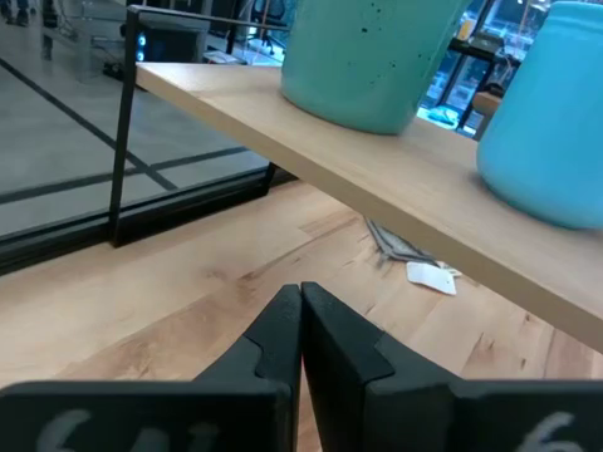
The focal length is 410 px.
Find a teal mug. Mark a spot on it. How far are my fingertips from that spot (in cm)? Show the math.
Where the fingertips would meet: at (297, 302), depth ~ 11.0 cm
Teal mug: at (369, 44), depth ~ 23.3 cm
Forward = object depth - fingertip depth = 23.3 - 11.0 = 12.3 cm
Right of the fingertips ~ 5.3 cm
Down from the fingertips ~ -12.6 cm
Distance = sqrt(forward**2 + right**2 + down**2) = sqrt(12.3**2 + 5.3**2 + (-12.6)**2) = 18.4 cm
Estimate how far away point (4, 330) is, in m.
0.246
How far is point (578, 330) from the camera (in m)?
0.146
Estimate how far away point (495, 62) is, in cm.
371.1
